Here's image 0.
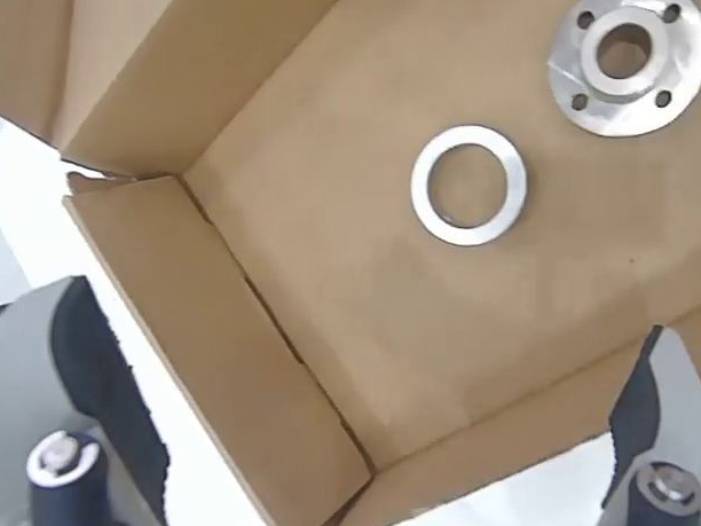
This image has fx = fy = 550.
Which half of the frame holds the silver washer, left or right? Right
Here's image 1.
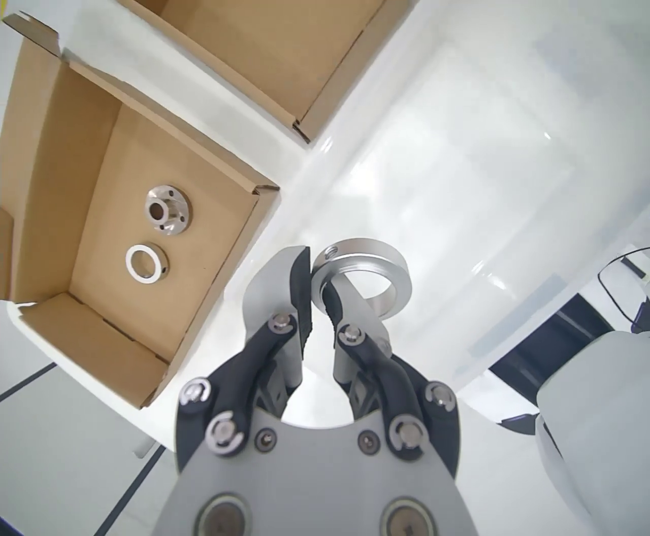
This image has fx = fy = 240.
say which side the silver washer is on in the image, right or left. Left
